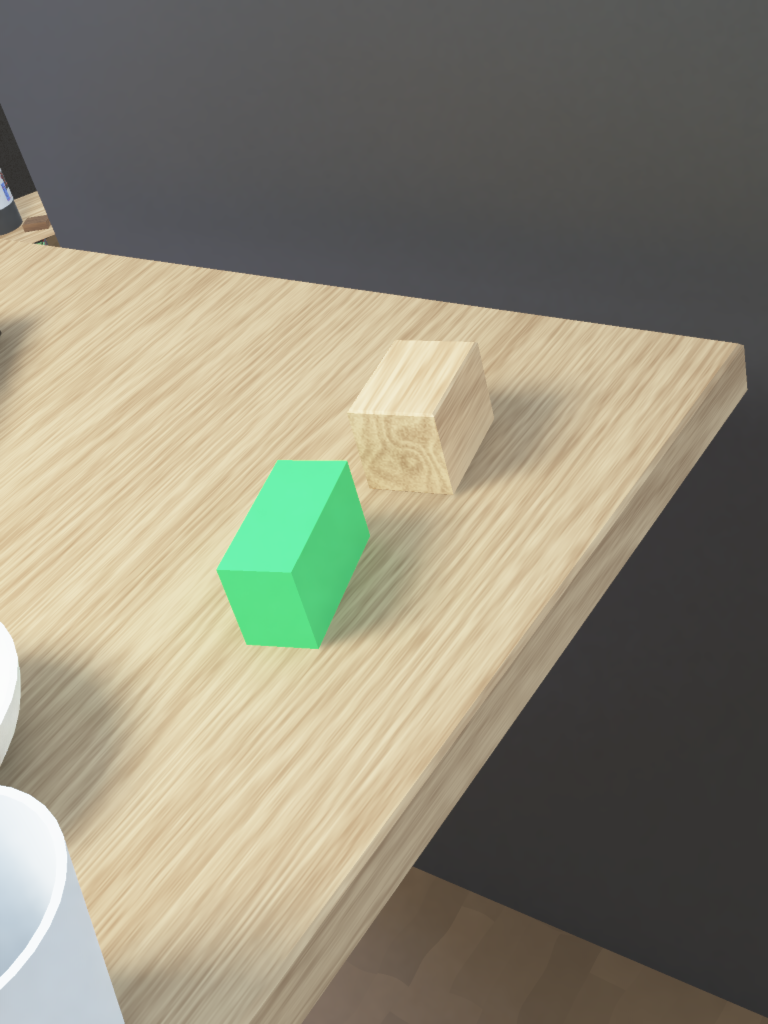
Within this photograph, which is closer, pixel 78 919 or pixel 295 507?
pixel 78 919

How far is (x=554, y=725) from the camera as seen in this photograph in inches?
41.43

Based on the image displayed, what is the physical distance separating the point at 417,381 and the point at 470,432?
0.036m

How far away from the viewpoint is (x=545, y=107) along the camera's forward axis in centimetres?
69.8

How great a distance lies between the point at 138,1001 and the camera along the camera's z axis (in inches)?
17.27

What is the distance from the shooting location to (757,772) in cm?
94.6

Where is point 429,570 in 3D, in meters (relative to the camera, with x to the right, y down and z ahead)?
(0.019, 0.025, 0.571)

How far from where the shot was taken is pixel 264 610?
54.3cm

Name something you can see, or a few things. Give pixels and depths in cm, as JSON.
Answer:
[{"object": "block", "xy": [422, 416], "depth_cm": 58.2}]

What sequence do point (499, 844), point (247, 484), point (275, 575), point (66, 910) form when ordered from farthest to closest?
point (499, 844), point (247, 484), point (275, 575), point (66, 910)

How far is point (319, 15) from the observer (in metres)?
0.743

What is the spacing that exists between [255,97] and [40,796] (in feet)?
1.517

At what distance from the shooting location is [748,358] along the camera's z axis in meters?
0.726

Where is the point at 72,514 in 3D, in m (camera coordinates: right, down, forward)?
(-0.153, 0.001, 0.664)

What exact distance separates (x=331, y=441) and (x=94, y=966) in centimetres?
32.0

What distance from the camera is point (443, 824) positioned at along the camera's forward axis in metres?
1.261

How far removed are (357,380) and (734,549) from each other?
0.273m

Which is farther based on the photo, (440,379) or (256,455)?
(256,455)
